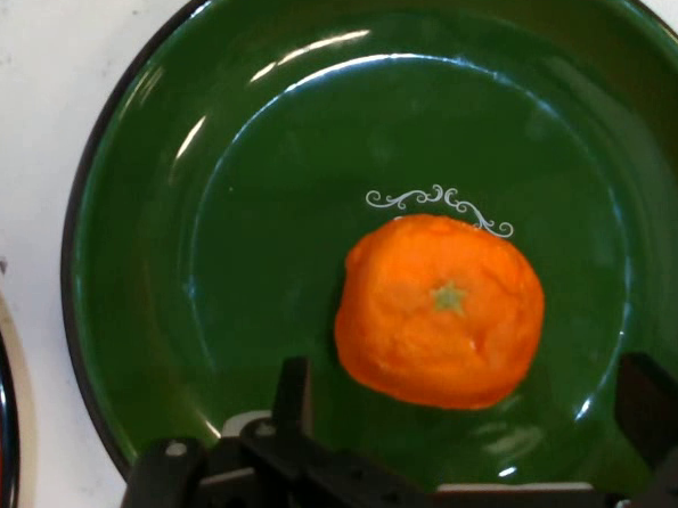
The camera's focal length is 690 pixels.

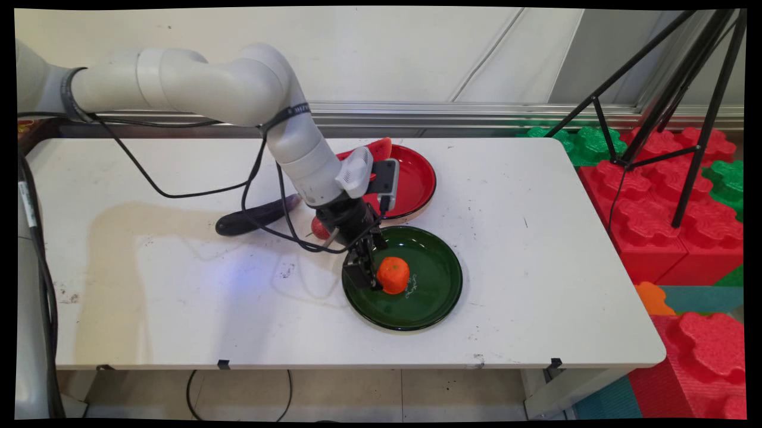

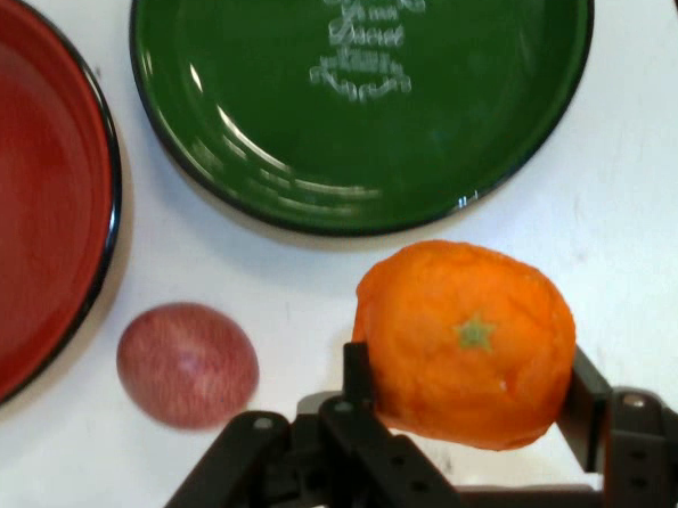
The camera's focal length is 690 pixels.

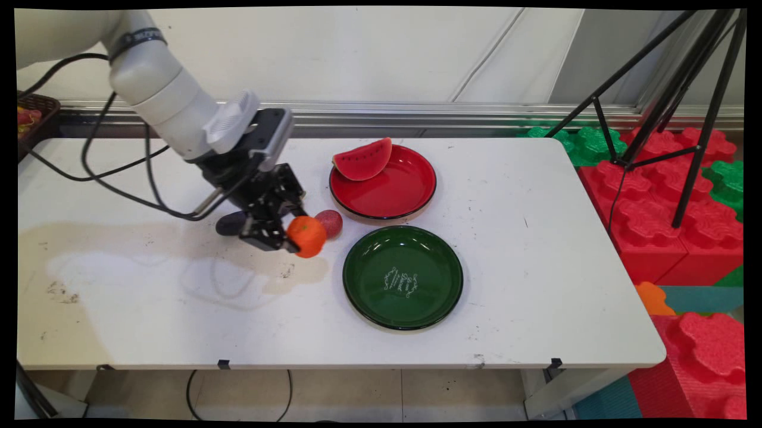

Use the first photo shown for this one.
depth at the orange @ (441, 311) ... 19.7 centimeters
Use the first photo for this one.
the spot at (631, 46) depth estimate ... 23.9 centimeters
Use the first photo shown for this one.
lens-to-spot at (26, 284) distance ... 24.0 centimeters
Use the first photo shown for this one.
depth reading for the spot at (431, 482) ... 23.4 centimeters
